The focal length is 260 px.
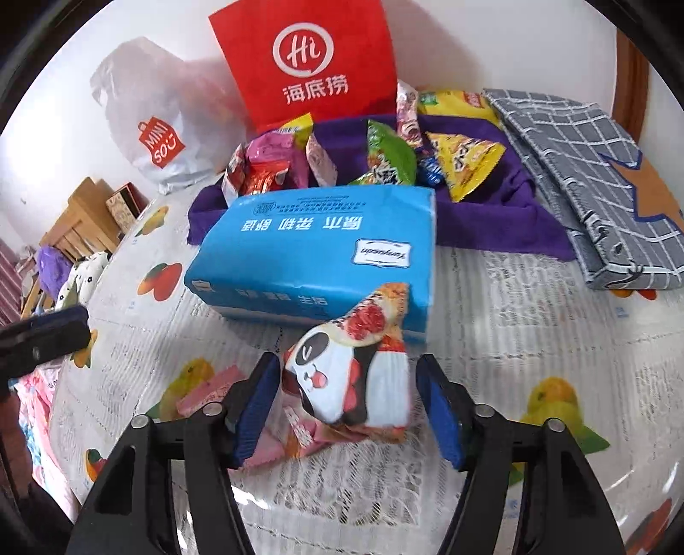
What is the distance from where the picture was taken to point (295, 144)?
24.6cm

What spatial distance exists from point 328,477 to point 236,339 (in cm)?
11.8

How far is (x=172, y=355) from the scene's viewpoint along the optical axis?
187 mm

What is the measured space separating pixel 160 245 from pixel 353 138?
306 mm

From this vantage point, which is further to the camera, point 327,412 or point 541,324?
point 541,324

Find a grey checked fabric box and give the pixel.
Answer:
(599, 171)

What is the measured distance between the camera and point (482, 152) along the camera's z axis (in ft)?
0.57

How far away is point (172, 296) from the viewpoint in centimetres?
22.9

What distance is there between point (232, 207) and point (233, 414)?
0.521 ft

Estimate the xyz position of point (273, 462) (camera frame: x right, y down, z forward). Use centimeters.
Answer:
(-4.2, 9.8, 12.4)

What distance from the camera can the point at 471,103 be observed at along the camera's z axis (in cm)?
28.0

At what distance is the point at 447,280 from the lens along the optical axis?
0.17 meters

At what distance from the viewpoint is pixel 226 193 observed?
26.5 centimetres

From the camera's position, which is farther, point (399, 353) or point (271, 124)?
point (271, 124)

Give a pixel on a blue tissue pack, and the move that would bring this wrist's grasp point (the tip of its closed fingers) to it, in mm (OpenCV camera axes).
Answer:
(316, 252), offset (-16, -56, 3)

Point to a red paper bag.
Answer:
(308,56)

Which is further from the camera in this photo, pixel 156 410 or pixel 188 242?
pixel 188 242

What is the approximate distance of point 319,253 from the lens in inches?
5.17

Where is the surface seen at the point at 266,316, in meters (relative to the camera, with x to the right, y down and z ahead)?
(-0.053, 0.017, 0.166)

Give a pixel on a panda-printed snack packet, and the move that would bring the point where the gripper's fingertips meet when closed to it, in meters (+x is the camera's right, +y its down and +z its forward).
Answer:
(355,376), offset (0.002, -0.006, -0.040)

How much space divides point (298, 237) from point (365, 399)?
92 millimetres

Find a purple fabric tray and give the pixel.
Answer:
(492,222)

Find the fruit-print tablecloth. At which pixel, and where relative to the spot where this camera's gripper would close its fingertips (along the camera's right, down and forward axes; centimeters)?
[535,308], offset (12.7, -2.5, 1.8)
